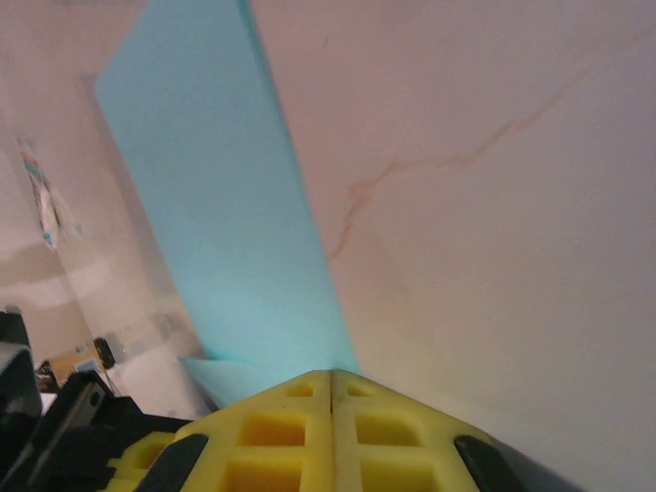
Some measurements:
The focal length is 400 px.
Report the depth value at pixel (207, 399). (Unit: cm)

roughly 20.4 centimeters

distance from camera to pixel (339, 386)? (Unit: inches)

roughly 3.2 inches

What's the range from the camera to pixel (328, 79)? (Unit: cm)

roughly 6.3 centimeters

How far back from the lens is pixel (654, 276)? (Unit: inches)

roughly 1.5 inches

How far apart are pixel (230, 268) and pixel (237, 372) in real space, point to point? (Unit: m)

roughly 0.048 meters

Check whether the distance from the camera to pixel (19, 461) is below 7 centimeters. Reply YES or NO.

NO

